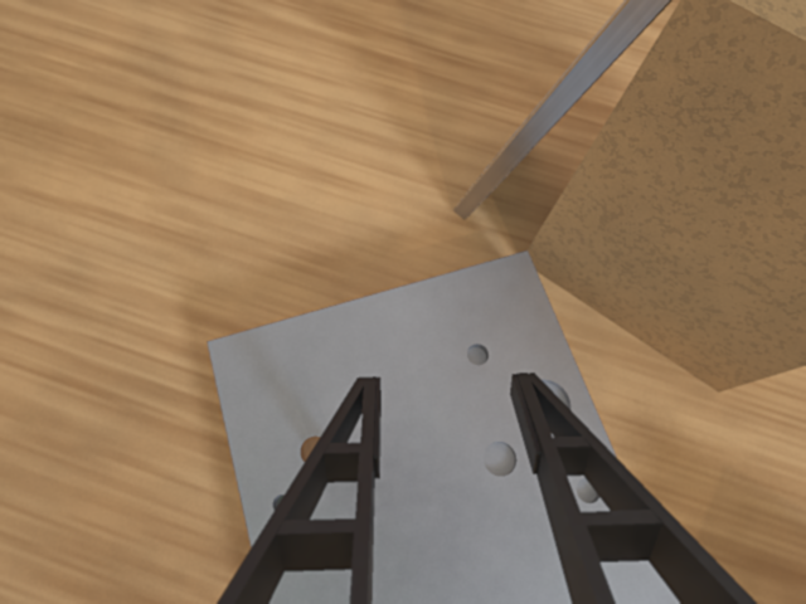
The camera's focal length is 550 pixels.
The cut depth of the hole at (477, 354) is 0.005 m.
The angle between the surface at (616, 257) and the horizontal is 90 deg.
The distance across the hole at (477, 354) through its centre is 0.008 m.
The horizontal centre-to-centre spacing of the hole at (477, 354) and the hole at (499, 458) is 0.036 m.
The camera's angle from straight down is 20 deg.
